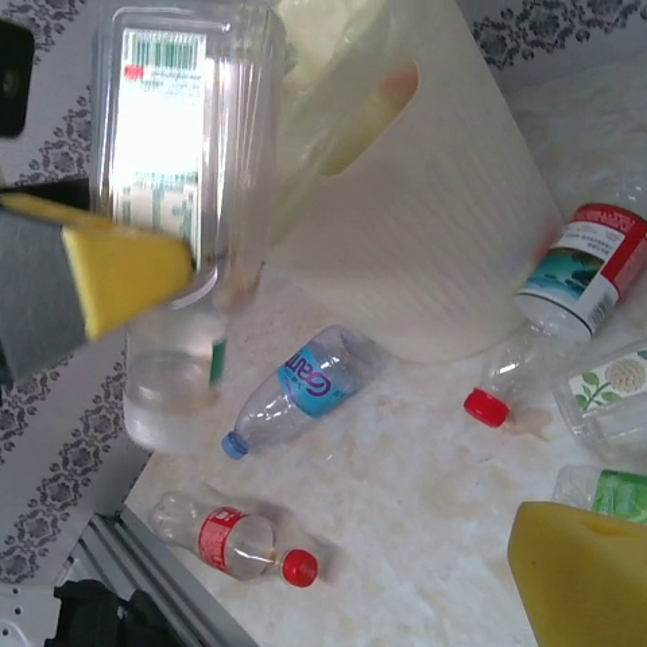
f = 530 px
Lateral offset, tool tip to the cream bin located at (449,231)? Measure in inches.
6.0 inches to the right

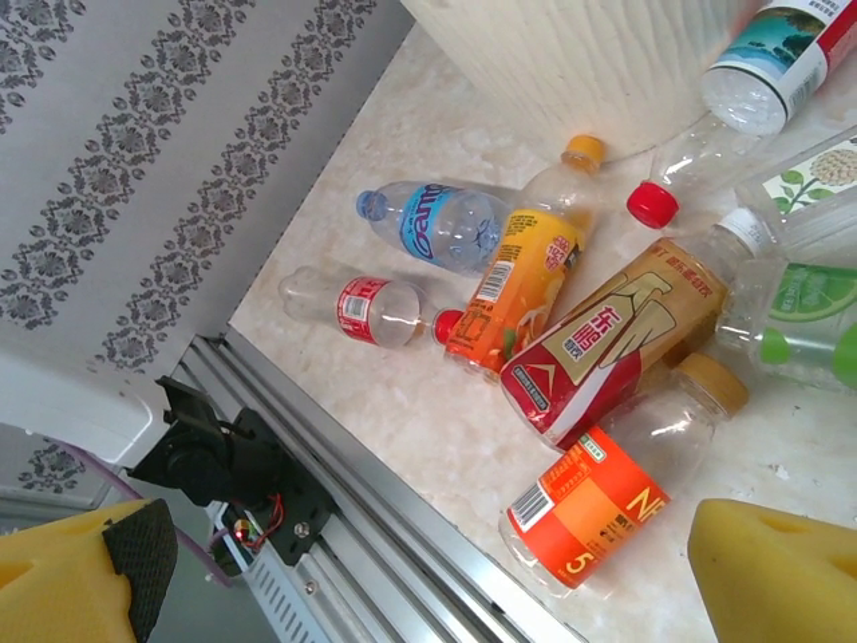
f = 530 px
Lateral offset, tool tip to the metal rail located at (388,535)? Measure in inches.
1.3 inches to the left

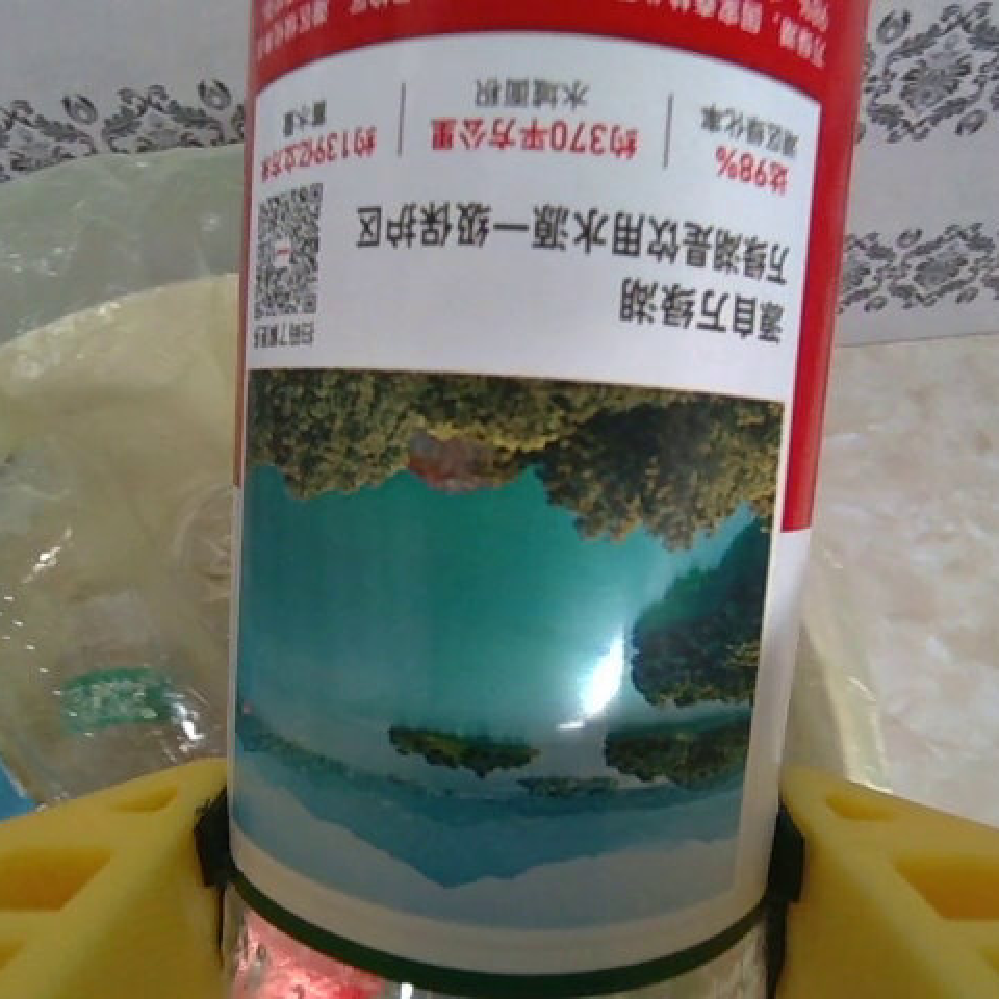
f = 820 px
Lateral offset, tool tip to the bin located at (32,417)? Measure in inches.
5.1 inches to the left

